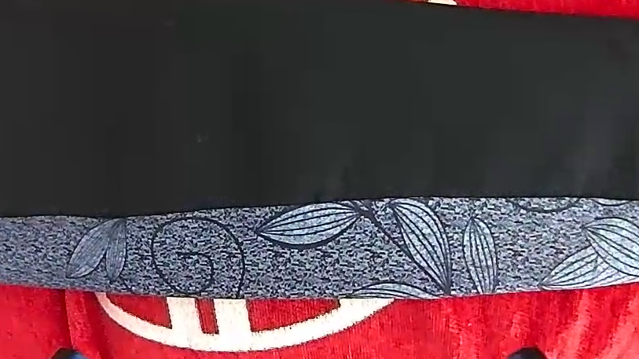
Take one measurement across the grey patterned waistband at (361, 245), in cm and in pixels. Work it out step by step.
Actual size ≈ 4.9 cm
Opposite edges: (361, 201), (362, 296)
Apparent size = √((362 − 361)² + (296 − 201)²) = 95 px
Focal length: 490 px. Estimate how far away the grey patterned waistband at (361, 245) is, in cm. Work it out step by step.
Depth = focal length × actual size ÷ apparent size = 490 × 4.9 ÷ 95 = 25.3 cm
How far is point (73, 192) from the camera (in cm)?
25.4
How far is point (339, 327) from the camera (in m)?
0.265
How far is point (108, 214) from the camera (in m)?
0.255
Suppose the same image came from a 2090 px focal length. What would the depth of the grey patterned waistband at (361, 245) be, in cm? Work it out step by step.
Depth = focal length × actual size ÷ apparent size = 2090 × 4.9 ÷ 95 = 107.8 cm
